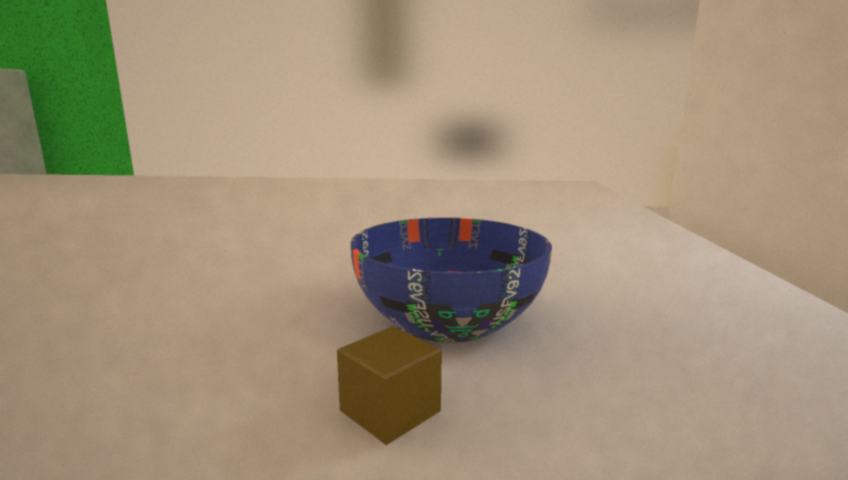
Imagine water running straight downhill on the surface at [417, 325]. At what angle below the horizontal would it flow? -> 52 degrees
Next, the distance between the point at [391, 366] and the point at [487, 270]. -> 20cm
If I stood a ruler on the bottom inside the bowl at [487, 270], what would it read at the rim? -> 6cm
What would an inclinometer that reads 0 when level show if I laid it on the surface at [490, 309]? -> 69 degrees
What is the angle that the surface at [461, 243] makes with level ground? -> 74 degrees
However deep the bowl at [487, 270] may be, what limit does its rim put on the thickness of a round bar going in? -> 14cm
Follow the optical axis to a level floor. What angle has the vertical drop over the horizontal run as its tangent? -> 16 degrees
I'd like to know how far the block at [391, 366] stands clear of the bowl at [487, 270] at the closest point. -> 3cm
